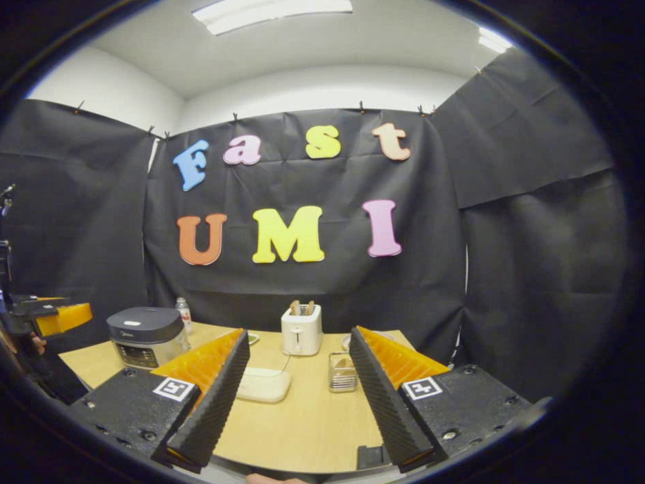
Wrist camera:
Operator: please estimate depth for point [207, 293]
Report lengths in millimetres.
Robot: 999
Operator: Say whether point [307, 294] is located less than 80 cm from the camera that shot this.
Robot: No
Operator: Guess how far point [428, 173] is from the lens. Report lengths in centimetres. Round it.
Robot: 104
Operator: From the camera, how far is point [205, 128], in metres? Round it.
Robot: 1.12
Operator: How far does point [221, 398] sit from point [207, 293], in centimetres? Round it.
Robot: 110
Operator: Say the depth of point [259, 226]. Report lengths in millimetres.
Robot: 1059
